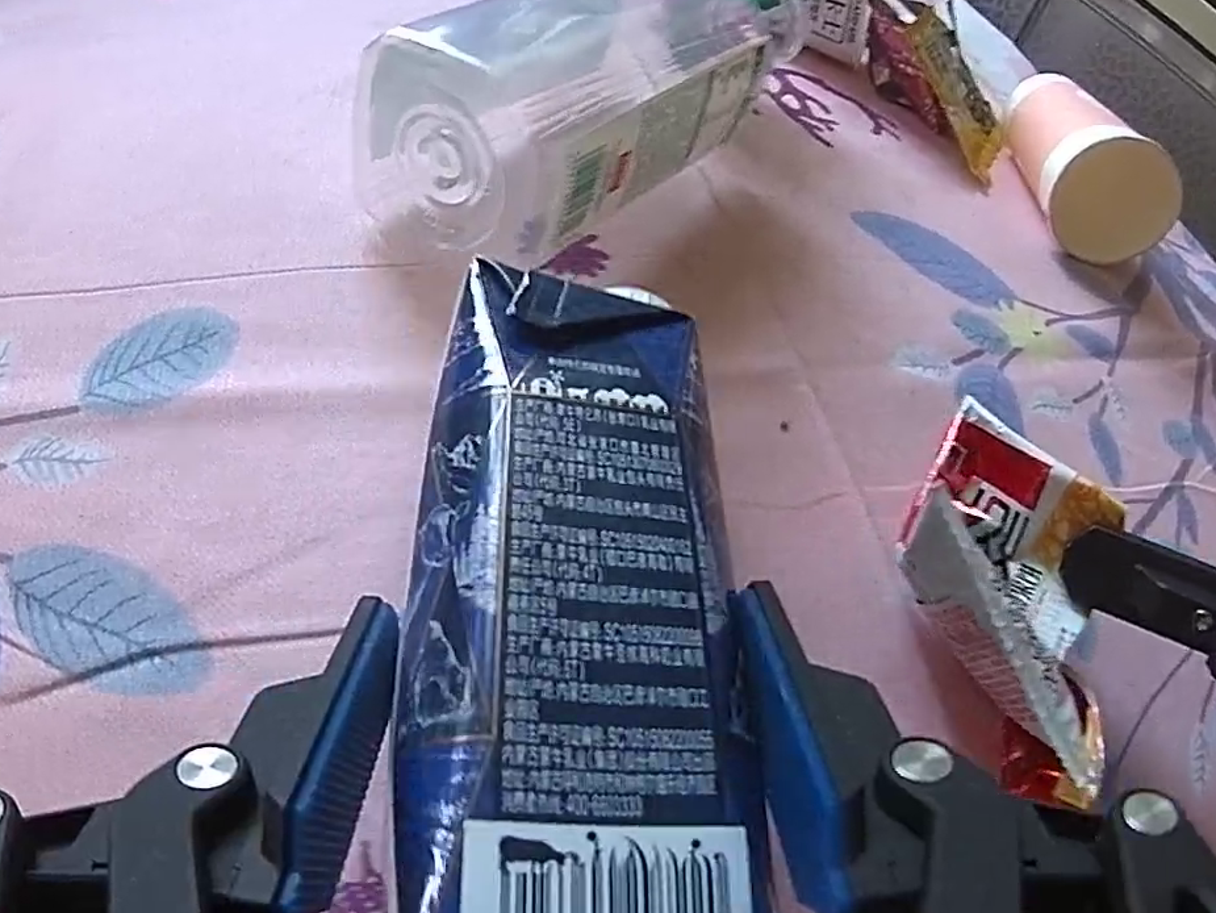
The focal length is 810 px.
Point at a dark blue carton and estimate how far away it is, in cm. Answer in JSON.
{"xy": [581, 824], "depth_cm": 8.2}
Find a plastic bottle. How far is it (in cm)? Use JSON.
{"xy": [515, 117], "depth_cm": 16.9}
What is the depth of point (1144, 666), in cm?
18.7
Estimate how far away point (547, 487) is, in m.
0.112
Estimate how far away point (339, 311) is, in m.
0.197
